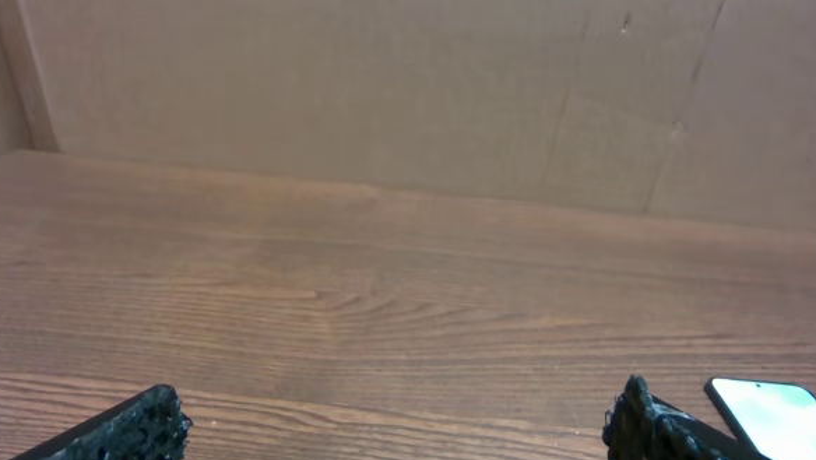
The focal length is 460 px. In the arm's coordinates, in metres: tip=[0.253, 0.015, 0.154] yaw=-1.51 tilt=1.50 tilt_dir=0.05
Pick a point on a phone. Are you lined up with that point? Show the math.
Phone: pixel (777, 418)
Where the gripper would land if lowered straight down: below the picture
Gap right in the picture ≈ 0.276 m
Gap up in the picture ≈ 0.146 m
Picture right, in the arm's axes = (cos(yaw), sin(yaw)) = (cos(-1.51), sin(-1.51)) = (0.061, -0.998)
Picture up, in the arm's axes = (-sin(yaw), cos(yaw)) = (0.998, 0.061)
Move = gap right × picture right + gap up × picture up = 0.276 × (0.061, -0.998) + 0.146 × (0.998, 0.061) = (0.163, -0.267) m
Goal = tip + move = (0.253, 0.015) + (0.163, -0.267) = (0.416, -0.252) m
Distance to move = √(0.163² + (-0.267)²) = 0.313 m
Lined up (within 0.02 m)? 0.313 ≥ 0.02, so no
